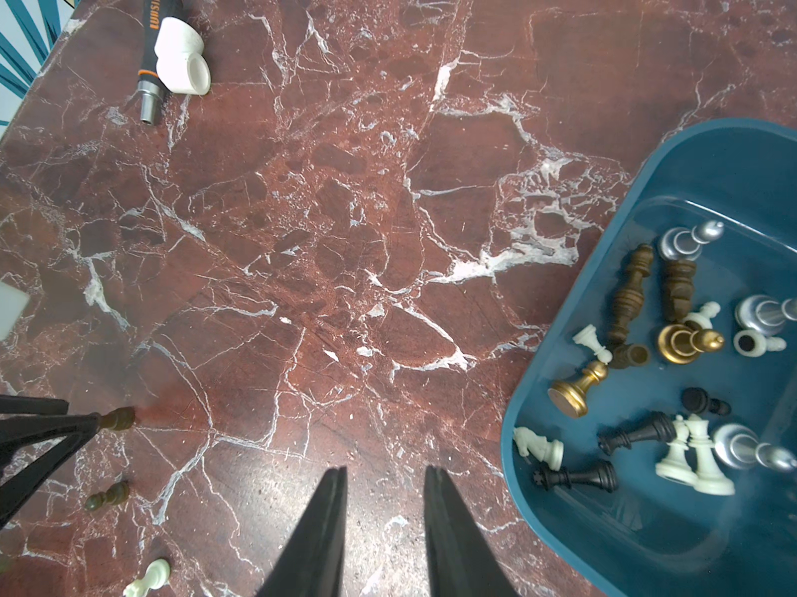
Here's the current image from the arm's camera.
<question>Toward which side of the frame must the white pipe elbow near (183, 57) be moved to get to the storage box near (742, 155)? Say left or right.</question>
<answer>right</answer>
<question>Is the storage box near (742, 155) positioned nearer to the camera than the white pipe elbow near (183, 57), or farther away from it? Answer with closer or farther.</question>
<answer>closer</answer>
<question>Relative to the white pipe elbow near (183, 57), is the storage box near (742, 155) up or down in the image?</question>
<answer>down</answer>
